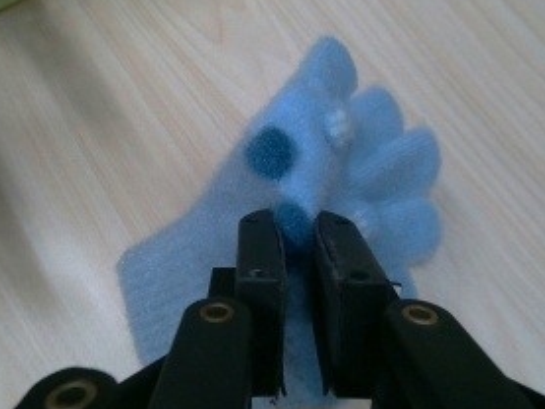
Question: Looking at this photo, would you say pixel 166,146 is nearer to the camera than the blue glove at pixel 296,234?
Answer: no

Question: Could you estimate how far pixel 536,313 is from the camera? No need to be exact.
Answer: 184mm

Question: What is the distance between the camera and pixel 105,85? No need to be exact.
Answer: 213mm

Question: Does the gap between the lens and pixel 115,240 exceed 300mm?
Answer: no

